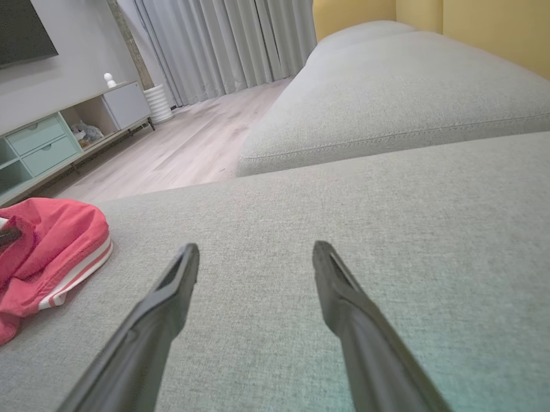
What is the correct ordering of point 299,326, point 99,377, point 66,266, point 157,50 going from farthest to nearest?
point 157,50, point 66,266, point 299,326, point 99,377

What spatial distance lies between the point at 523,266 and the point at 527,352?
4.9cm

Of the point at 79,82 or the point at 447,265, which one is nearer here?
the point at 447,265

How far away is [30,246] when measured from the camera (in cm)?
24.0

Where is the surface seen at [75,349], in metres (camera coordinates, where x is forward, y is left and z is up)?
(0.162, 0.128, -0.092)

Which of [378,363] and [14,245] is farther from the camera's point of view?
[14,245]

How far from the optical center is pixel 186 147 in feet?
6.581

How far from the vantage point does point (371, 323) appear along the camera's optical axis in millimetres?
71

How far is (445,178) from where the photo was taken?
0.232m

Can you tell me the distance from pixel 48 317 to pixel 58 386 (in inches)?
2.90

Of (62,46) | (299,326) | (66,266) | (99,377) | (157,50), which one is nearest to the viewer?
(99,377)

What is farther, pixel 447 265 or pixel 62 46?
pixel 62 46

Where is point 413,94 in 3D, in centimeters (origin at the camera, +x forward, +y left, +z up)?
(49.9, -22.8, 18.4)

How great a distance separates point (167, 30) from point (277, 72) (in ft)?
4.544

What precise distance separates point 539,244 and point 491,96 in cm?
38.5

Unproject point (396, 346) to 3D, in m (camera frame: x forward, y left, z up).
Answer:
(0.064, -0.028, -0.032)

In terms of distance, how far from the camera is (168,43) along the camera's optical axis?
3.421 meters

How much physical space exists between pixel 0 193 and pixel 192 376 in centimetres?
226.3

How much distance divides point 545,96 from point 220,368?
0.560 m

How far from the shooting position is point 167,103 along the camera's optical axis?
3.134 m

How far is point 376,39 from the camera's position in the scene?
1202 mm

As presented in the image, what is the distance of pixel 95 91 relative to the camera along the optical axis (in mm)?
2610

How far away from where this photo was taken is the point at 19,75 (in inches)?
78.25
